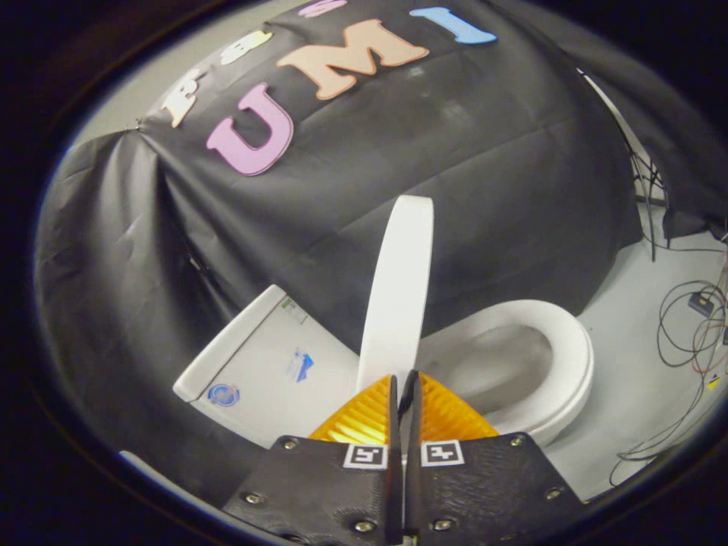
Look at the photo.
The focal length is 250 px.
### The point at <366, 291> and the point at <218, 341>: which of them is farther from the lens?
the point at <366, 291>

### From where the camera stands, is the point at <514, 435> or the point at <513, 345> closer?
the point at <514, 435>

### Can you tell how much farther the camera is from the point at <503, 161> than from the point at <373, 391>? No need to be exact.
388 mm

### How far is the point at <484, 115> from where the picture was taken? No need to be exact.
462 mm

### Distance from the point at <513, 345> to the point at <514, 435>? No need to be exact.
423 mm

